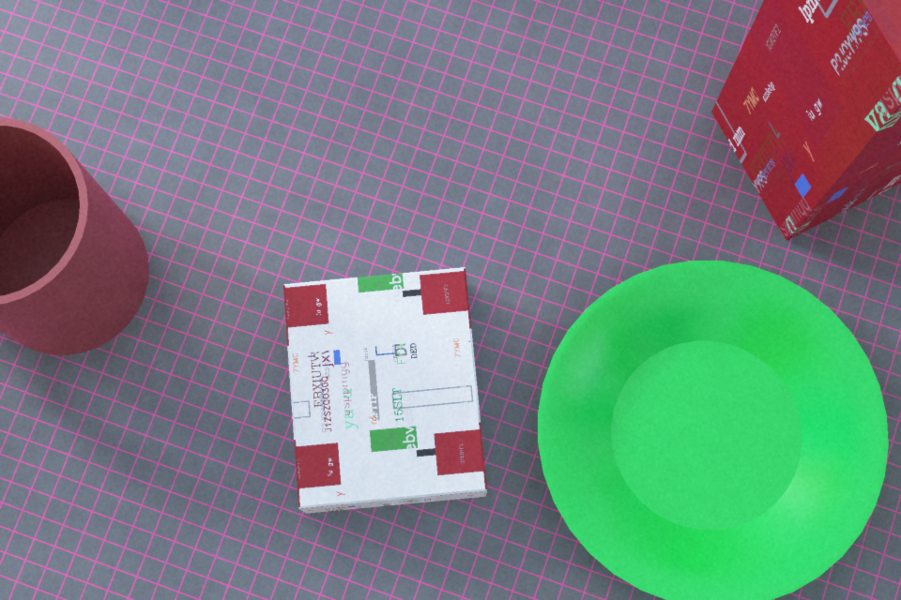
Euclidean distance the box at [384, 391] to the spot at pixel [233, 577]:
10.1cm.
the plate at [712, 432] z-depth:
59.4cm.
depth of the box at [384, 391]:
57.5cm.
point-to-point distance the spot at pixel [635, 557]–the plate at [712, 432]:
6.3cm.
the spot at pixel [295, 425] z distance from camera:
57.2cm.
